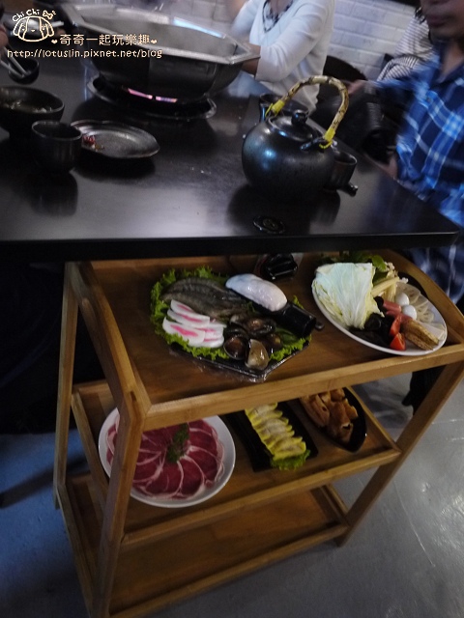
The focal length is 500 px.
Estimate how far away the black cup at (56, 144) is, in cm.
80.3
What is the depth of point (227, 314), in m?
0.752
